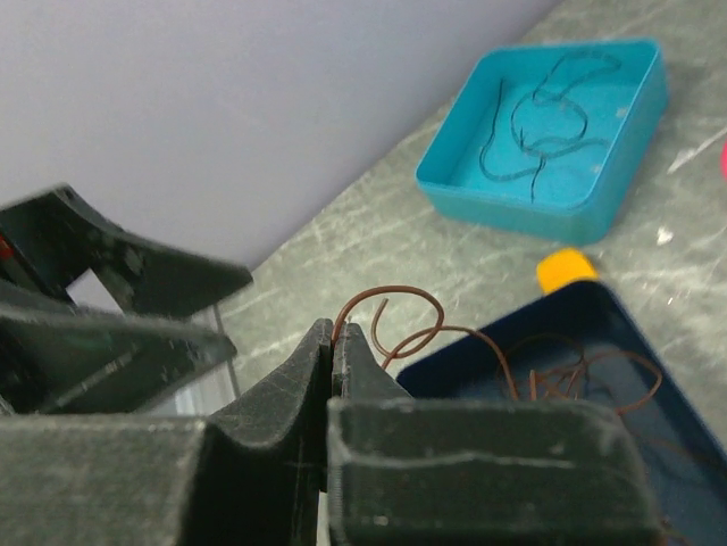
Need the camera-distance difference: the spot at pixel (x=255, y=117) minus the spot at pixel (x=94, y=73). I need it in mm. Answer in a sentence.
The additional distance from the camera to the spot at pixel (x=255, y=117), beyond the spot at pixel (x=94, y=73), is 91 millimeters.

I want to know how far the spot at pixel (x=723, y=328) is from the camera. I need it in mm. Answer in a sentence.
By my estimate, the spot at pixel (x=723, y=328) is 349 millimeters from the camera.

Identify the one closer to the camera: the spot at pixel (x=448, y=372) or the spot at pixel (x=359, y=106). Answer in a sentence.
From the camera's viewpoint, the closer of the spot at pixel (x=448, y=372) and the spot at pixel (x=359, y=106) is the spot at pixel (x=448, y=372).

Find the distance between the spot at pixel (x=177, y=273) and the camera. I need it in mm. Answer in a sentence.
The depth at the spot at pixel (x=177, y=273) is 283 millimeters.

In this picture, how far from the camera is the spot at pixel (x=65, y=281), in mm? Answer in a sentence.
Seen from the camera, the spot at pixel (x=65, y=281) lies at a depth of 250 millimeters.

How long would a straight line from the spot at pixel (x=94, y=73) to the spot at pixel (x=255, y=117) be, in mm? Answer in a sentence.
The distance from the spot at pixel (x=94, y=73) to the spot at pixel (x=255, y=117) is 164 millimeters.

